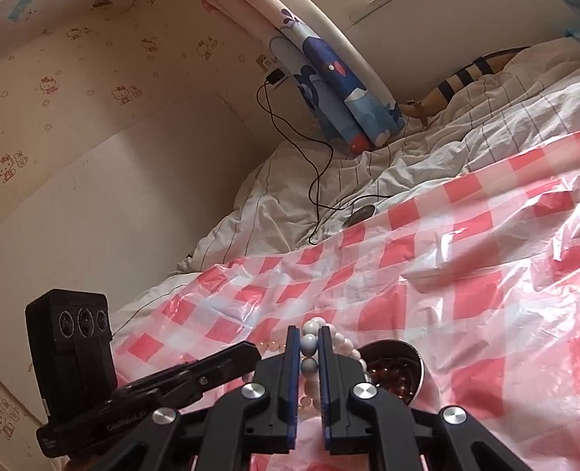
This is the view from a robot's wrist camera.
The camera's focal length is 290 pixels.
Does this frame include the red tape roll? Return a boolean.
False
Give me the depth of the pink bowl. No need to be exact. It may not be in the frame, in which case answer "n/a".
n/a
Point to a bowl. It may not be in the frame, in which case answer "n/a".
(393, 368)
